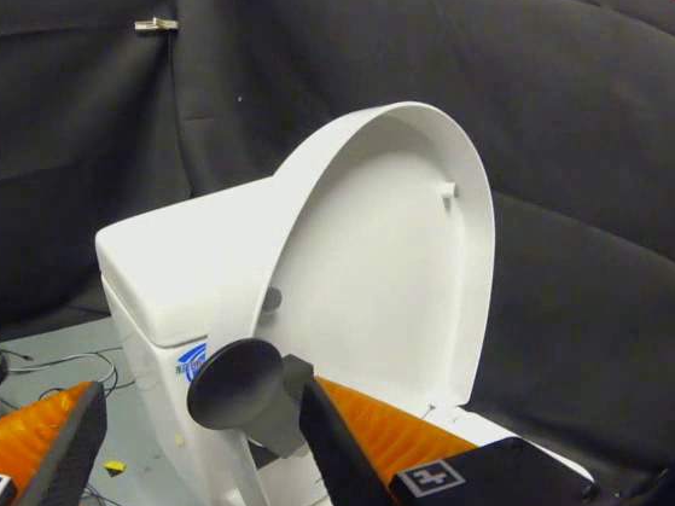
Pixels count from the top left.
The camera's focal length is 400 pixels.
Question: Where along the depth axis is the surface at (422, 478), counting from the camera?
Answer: ~8.0cm

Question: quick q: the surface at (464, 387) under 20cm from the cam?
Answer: no

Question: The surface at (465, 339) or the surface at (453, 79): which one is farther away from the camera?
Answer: the surface at (453, 79)

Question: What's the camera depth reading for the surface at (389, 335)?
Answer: ~31.4cm

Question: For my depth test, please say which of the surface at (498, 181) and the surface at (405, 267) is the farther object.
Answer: the surface at (498, 181)

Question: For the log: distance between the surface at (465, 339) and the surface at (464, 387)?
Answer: ~7.0cm

